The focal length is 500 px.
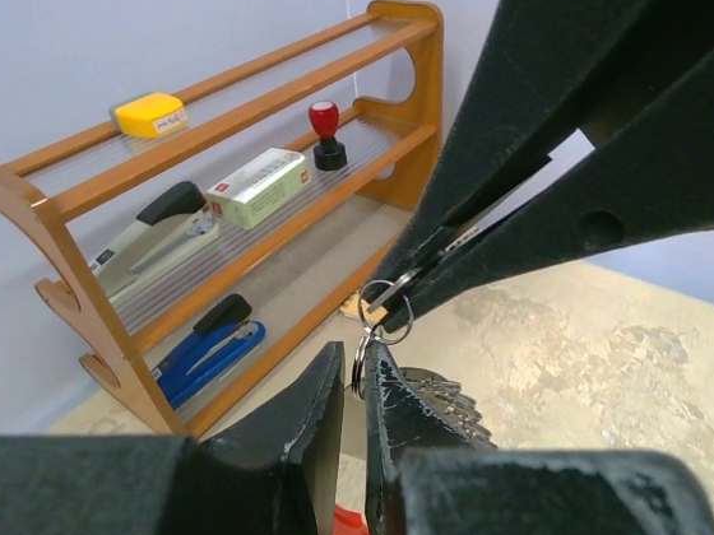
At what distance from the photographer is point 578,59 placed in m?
0.070

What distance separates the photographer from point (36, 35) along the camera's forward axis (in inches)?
18.11

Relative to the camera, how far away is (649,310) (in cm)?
58.9

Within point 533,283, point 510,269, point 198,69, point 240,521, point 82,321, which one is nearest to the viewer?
point 240,521

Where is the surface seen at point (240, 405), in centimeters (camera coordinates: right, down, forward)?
(-12.7, 15.1, 54.6)

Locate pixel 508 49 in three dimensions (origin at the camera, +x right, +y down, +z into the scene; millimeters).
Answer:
(25, -36, 80)

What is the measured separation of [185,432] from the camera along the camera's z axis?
1.615 feet

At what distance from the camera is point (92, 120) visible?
52.2cm

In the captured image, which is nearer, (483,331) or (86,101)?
(86,101)

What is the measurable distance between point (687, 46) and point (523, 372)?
51.5 cm

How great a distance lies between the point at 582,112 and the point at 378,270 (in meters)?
0.069

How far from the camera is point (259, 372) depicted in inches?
22.06

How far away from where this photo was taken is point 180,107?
1.319 feet

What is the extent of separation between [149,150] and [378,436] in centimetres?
35.3

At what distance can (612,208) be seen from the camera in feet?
0.263

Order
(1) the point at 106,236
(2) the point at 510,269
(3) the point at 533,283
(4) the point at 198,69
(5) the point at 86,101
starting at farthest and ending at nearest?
(3) the point at 533,283
(4) the point at 198,69
(1) the point at 106,236
(5) the point at 86,101
(2) the point at 510,269

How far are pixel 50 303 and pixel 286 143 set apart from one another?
0.361m

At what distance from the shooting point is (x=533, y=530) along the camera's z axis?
30 millimetres

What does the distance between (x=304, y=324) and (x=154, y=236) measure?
0.206m

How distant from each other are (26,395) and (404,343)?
1.391ft

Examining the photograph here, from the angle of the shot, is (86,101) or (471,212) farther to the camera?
(86,101)

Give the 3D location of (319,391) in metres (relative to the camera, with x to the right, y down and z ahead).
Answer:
(-0.008, 0.026, 0.104)

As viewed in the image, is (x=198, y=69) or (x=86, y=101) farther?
(x=198, y=69)
